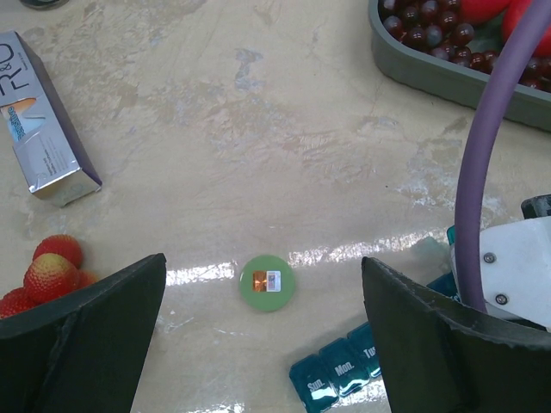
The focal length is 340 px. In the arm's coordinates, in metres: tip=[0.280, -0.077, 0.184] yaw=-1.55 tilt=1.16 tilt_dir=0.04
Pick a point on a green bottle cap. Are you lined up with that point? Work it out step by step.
Green bottle cap: pixel (267, 281)
Where the gripper would land if lowered vertically: (275, 292)
Gap right in the image ≈ -0.007 m
Gap up in the image ≈ 0.009 m
Image right, in the arm's axes = (cos(yaw), sin(yaw)) = (cos(-1.55), sin(-1.55)) = (0.021, -1.000)
Image up, in the arm's axes = (-sin(yaw), cos(yaw)) = (1.000, 0.021)
Move = gap right * image right + gap up * image up = -0.007 * (0.021, -1.000) + 0.009 * (1.000, 0.021) = (0.009, 0.007) m
Goal = tip + move = (0.280, -0.077) + (0.009, 0.007) = (0.289, -0.070) m
Distance to move = sqrt(0.009^2 + 0.007^2) = 0.011 m
Lined up (within 0.02 m)? 0.011 < 0.02, so yes
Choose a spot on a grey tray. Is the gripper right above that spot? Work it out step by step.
Grey tray: pixel (448, 81)
Where the gripper would land if lowered vertically: (275, 292)
Gap right in the image ≈ 0.168 m
Gap up in the image ≈ 0.199 m
Image right, in the arm's axes = (cos(yaw), sin(yaw)) = (cos(-1.55), sin(-1.55)) = (0.021, -1.000)
Image up, in the arm's axes = (-sin(yaw), cos(yaw)) = (1.000, 0.021)
Move = gap right * image right + gap up * image up = 0.168 * (0.021, -1.000) + 0.199 * (1.000, 0.021) = (0.203, -0.164) m
Goal = tip + move = (0.280, -0.077) + (0.203, -0.164) = (0.483, -0.241) m
Distance to move = sqrt(0.203^2 + (-0.164)^2) = 0.261 m
Lined up (within 0.02 m)? 0.261 >= 0.02, so no
